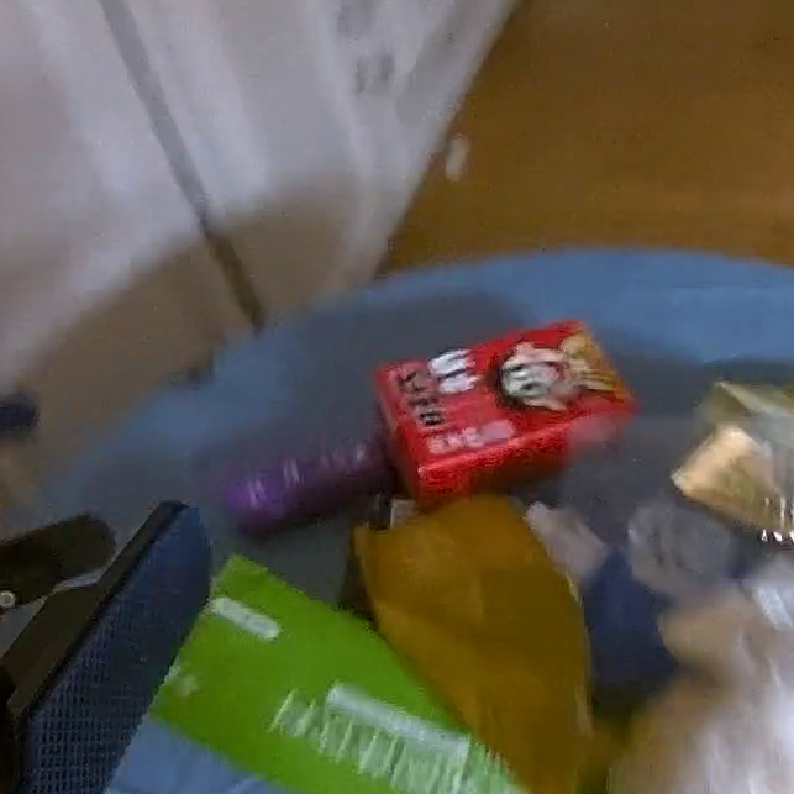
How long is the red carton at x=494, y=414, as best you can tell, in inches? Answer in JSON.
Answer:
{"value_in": 3.6}
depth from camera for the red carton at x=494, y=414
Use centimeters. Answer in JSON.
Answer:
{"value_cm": 28.2}
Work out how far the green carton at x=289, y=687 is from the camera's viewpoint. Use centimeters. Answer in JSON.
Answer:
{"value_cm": 19.6}
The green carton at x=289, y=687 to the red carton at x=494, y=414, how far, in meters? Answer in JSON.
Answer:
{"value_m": 0.126}
